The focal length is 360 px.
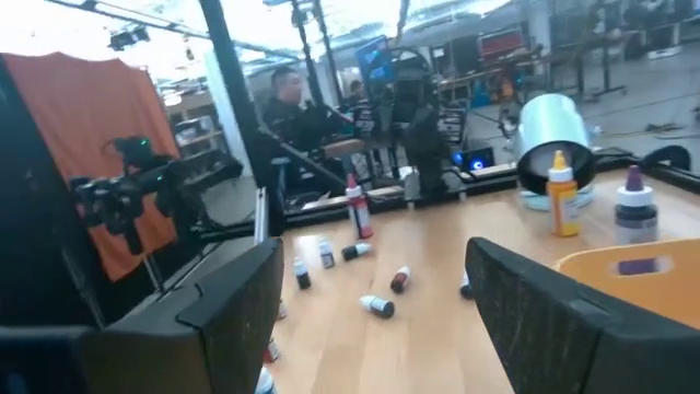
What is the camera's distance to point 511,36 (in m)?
3.837

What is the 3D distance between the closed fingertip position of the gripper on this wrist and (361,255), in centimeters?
49.4

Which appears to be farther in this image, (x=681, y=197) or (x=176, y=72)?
(x=176, y=72)

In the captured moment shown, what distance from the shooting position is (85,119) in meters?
1.921

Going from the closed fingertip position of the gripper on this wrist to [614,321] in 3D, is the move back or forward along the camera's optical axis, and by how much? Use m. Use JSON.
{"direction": "back", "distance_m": 0.050}

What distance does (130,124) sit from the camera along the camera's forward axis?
217.8 centimetres

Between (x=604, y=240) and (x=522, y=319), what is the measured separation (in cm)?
48.6

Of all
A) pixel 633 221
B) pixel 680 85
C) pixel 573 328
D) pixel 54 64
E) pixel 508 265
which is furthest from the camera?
pixel 680 85

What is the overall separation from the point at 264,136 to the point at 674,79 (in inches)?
188.01

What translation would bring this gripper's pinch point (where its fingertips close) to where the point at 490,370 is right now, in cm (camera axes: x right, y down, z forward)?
(11.5, 13.6, 20.2)

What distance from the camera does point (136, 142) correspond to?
0.766 meters

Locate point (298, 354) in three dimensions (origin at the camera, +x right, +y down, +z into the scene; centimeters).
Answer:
(-5.7, 17.7, 39.5)

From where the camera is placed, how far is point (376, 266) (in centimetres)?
54.5

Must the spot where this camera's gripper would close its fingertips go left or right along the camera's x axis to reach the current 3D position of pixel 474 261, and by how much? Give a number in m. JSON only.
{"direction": "right", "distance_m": 0.026}

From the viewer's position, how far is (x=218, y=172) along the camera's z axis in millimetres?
870

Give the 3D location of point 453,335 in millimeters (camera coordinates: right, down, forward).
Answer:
(108, 144, 363)

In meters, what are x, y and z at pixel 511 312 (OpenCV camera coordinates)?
(0.038, 0.028, 0.083)

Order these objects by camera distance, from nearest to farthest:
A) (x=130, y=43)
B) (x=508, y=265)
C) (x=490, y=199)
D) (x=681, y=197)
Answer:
(x=508, y=265) < (x=681, y=197) < (x=490, y=199) < (x=130, y=43)

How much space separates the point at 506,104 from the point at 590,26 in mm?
1155

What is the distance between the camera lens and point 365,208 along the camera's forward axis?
660mm

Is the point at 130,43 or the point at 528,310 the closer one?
the point at 528,310

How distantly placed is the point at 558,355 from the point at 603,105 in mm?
4916

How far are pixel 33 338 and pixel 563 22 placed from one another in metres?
4.821

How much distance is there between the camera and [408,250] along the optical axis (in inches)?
22.51

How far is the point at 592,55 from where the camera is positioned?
3.839m

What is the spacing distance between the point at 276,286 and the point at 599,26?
16.117 ft

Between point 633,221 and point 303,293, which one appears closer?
point 633,221
